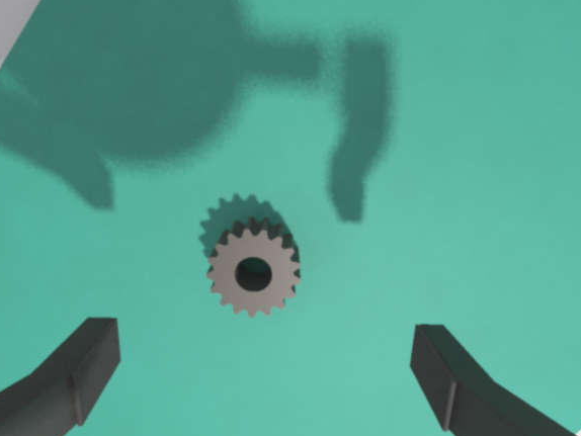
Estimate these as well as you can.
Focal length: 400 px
(1) Compared with the surface at (80, 108), is the surface at (297, 375) farther from the camera? Write 1 for yes and 0 for no.
Solution: 1
(2) What's the length of the vector from the surface at (80, 108) to the gear at (246, 281)? (Unit: metres)
Solution: 0.095
(3) Camera-to-gear at (246, 281) range? (Unit: metres)
Solution: 0.163
(4) Please give distance of the surface at (460, 194) from the surface at (194, 159). (Unit: metres)
Solution: 0.110
